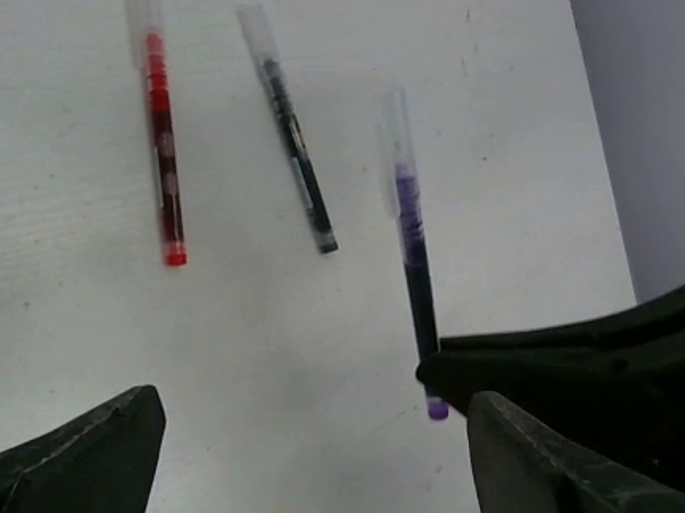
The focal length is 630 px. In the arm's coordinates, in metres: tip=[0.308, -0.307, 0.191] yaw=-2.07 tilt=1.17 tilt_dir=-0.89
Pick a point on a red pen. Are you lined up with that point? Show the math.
Red pen: at (143, 0)
Where the gripper would land, going straight down: (70, 408)
Error right in the picture: about 0.018 m
Error up in the picture: about 0.200 m
Picture right, in the arm's axes = (cos(yaw), sin(yaw)) = (cos(-2.07), sin(-2.07)) = (-0.479, -0.878)
Picture up, in the arm's axes = (-sin(yaw), cos(yaw)) = (0.878, -0.479)
Move = error right * picture right + error up * picture up = 0.018 * (-0.479, -0.878) + 0.200 * (0.878, -0.479) = (0.167, -0.112) m
Target = tip + move = (0.308, -0.307) + (0.167, -0.112) = (0.475, -0.419) m
Distance to move = sqrt(0.167^2 + (-0.112)^2) = 0.201 m
Lined up (within 0.02 m)? 0.201 >= 0.02, so no
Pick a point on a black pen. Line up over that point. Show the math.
Black pen: at (256, 29)
Where the gripper would land, going straight down: (70, 408)
Error right in the picture: about 0.083 m
Error up in the picture: about 0.211 m
Picture right, in the arm's axes = (cos(yaw), sin(yaw)) = (cos(-2.07), sin(-2.07)) = (-0.479, -0.878)
Picture up, in the arm's axes = (-sin(yaw), cos(yaw)) = (0.878, -0.479)
Move = error right * picture right + error up * picture up = 0.083 * (-0.479, -0.878) + 0.211 * (0.878, -0.479) = (0.146, -0.174) m
Target = tip + move = (0.308, -0.307) + (0.146, -0.174) = (0.454, -0.481) m
Distance to move = sqrt(0.146^2 + (-0.174)^2) = 0.227 m
Already lined up (within 0.02 m)? 0.227 >= 0.02, so no
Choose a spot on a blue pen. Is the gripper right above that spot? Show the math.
Blue pen: at (398, 145)
Where the gripper would land, going straight down: (70, 408)
Error right in the picture: about 0.196 m
Error up in the picture: about 0.177 m
Picture right, in the arm's axes = (cos(yaw), sin(yaw)) = (cos(-2.07), sin(-2.07)) = (-0.479, -0.878)
Picture up, in the arm's axes = (-sin(yaw), cos(yaw)) = (0.878, -0.479)
Move = error right * picture right + error up * picture up = 0.196 * (-0.479, -0.878) + 0.177 * (0.878, -0.479) = (0.062, -0.257) m
Target = tip + move = (0.308, -0.307) + (0.062, -0.257) = (0.370, -0.564) m
Distance to move = sqrt(0.062^2 + (-0.257)^2) = 0.264 m
Lined up (within 0.02 m)? 0.264 >= 0.02, so no
